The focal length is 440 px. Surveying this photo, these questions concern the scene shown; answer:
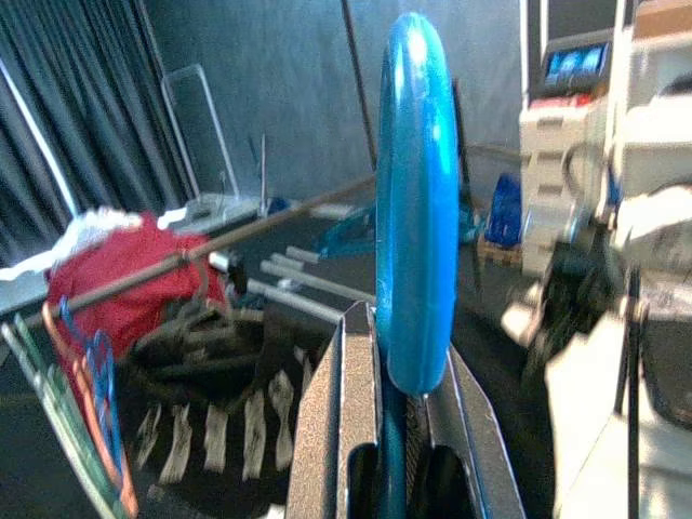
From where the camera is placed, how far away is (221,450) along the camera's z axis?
62.9 centimetres

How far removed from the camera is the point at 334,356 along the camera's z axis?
82mm

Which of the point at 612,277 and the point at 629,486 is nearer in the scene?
the point at 612,277

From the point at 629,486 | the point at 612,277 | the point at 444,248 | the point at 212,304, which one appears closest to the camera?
the point at 444,248

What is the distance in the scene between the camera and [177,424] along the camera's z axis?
611 mm

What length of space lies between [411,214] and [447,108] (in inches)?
0.67

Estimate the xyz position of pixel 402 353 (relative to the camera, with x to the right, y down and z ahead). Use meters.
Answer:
(0.008, 0.015, 0.068)

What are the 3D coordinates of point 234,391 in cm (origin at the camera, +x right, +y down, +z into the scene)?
(-16.4, 19.5, 61.7)

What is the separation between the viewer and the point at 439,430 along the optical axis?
69 millimetres

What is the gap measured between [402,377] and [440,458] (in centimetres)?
1.3

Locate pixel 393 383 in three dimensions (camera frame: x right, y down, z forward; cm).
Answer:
(0.8, 2.3, 7.9)

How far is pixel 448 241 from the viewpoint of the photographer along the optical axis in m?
0.063

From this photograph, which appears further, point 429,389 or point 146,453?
point 146,453

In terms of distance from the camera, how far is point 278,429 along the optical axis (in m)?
0.630

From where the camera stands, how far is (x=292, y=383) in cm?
61.8

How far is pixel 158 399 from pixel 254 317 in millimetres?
174

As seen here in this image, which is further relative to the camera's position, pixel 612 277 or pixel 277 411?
pixel 277 411

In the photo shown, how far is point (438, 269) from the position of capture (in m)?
0.063

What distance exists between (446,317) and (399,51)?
0.044 m

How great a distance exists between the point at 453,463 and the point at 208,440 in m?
0.645

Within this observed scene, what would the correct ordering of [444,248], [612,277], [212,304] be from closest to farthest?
[444,248]
[612,277]
[212,304]

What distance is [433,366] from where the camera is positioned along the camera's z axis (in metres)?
0.068
